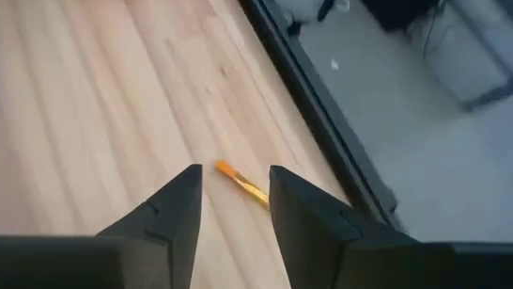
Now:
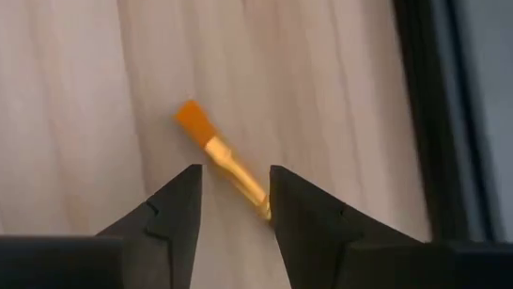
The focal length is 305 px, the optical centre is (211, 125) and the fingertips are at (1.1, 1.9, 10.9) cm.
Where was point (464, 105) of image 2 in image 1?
[336, 134]
